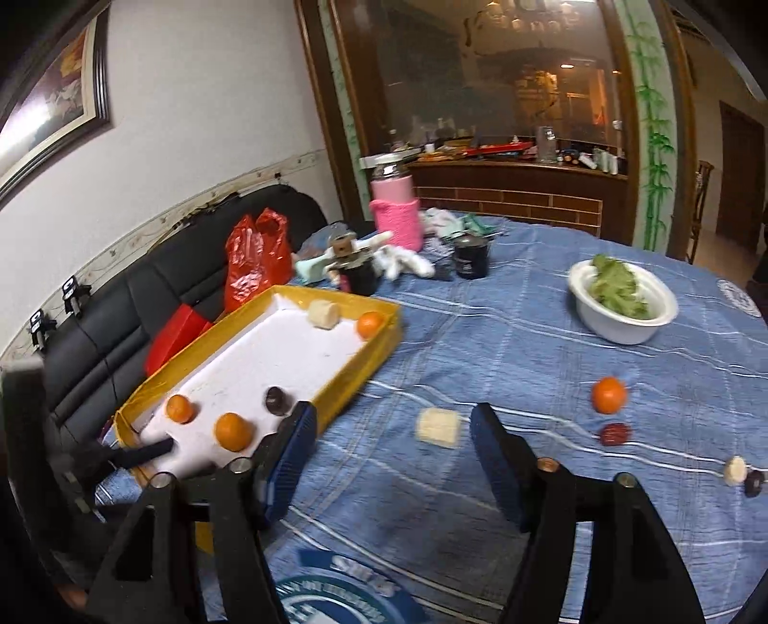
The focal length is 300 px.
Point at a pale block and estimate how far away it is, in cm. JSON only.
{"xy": [438, 429], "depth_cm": 21.7}
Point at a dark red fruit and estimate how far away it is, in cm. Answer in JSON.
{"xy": [614, 433], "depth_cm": 18.2}
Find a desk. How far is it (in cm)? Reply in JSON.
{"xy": [504, 345], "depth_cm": 30.2}
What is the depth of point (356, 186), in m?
1.619
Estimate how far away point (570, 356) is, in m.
0.273
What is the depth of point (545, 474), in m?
0.067
